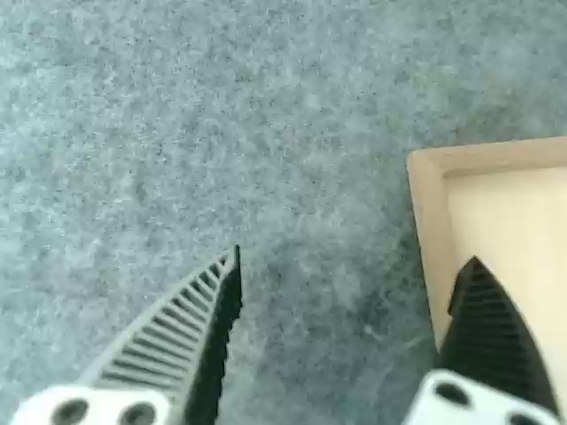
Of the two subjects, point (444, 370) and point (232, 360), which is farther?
point (232, 360)

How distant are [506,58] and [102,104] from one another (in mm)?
154

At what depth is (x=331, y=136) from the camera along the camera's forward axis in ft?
0.50

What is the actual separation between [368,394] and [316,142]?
9.2 centimetres

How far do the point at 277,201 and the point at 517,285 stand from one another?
0.297 ft

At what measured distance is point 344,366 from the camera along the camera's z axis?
141 millimetres

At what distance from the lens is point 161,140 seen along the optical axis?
0.15 meters

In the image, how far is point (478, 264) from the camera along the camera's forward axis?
0.12 m

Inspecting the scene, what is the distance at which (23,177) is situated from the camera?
0.14 m

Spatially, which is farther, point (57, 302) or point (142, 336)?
point (57, 302)

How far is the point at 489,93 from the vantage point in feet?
0.51

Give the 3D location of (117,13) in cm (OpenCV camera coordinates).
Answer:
(-6.0, -7.4, 15.4)

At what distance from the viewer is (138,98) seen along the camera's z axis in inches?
5.95

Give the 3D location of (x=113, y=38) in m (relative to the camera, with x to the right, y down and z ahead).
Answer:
(-0.060, -0.064, 0.153)

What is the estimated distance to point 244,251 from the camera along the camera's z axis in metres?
0.14

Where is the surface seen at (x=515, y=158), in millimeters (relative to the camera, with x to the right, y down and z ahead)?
(86, -17, 144)

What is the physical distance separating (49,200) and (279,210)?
8.2cm

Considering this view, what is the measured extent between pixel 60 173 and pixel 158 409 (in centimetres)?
10.9

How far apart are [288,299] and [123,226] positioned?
0.06 meters

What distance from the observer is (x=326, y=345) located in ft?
0.47
